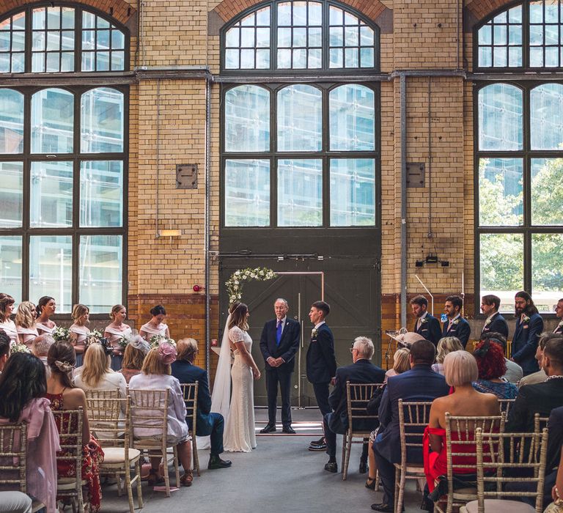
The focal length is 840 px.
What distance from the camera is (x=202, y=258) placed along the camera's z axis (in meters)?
12.9

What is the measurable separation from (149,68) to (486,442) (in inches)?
380

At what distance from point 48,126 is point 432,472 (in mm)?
10061

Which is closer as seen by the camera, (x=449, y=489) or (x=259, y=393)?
(x=449, y=489)

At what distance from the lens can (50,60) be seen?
13656 millimetres

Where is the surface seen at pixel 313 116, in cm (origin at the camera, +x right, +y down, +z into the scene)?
(51, -223, 1339)

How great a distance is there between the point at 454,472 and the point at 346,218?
26.8 ft

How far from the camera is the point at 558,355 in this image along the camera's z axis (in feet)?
16.4

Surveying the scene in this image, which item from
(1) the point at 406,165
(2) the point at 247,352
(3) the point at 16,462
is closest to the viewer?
(3) the point at 16,462

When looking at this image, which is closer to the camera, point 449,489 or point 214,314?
point 449,489

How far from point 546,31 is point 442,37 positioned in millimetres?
1801

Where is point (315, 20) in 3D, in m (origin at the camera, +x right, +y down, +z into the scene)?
(0.54, -3.76, 13.46)

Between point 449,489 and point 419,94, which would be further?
point 419,94

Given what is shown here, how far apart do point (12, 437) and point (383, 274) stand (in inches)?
343

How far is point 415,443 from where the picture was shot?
6340mm

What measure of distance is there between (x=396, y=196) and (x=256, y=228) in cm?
223

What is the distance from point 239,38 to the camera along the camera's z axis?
13461 millimetres

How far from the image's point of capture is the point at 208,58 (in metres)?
13.3

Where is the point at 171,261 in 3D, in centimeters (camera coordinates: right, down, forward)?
(-169, 8, 1291)

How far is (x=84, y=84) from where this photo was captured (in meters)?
13.5

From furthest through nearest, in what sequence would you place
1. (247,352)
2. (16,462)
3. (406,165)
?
(406,165) → (247,352) → (16,462)

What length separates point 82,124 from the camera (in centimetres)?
1362

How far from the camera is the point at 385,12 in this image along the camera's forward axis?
13.2 m
